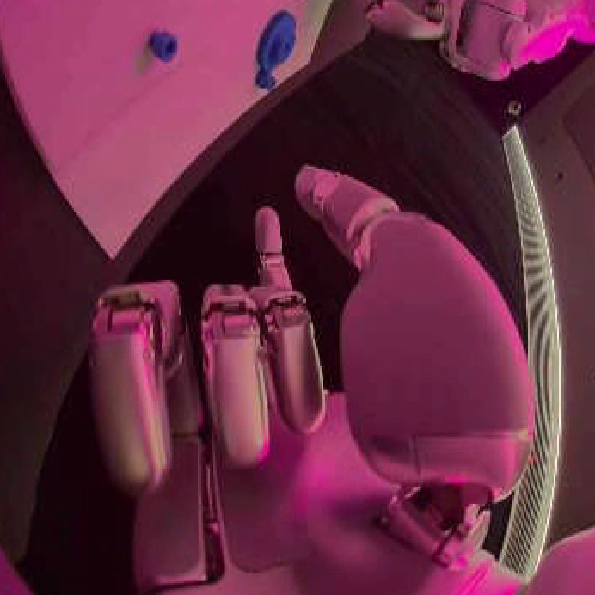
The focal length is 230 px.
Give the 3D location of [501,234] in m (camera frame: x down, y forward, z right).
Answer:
(-0.303, 1.122, 1.348)

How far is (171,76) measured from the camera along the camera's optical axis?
11.8 centimetres

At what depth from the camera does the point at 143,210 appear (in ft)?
0.62

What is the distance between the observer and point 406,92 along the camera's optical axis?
1.11m

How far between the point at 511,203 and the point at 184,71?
2223 millimetres

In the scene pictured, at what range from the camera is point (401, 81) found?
3.699ft

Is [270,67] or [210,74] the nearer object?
[210,74]

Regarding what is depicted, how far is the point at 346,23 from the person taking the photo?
0.33 metres

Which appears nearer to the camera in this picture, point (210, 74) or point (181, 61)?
point (181, 61)

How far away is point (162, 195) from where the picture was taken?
21.7 cm

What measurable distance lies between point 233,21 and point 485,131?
8.107ft

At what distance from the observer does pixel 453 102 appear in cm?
133.9

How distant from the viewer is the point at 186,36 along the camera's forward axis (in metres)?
0.10

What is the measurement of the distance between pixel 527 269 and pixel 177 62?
1.90m

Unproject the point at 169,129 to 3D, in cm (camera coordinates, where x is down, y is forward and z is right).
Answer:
(-10.7, 15.7, -11.1)

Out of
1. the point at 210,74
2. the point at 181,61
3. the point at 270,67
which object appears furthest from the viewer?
the point at 270,67

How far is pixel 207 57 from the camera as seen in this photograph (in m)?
0.14

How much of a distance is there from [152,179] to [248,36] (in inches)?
5.50

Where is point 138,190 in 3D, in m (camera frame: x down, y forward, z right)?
(-0.068, 0.165, -0.139)

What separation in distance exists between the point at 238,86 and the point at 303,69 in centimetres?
20.9

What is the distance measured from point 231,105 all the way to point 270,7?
0.10 metres

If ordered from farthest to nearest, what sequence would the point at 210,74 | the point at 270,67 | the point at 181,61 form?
the point at 270,67 → the point at 210,74 → the point at 181,61
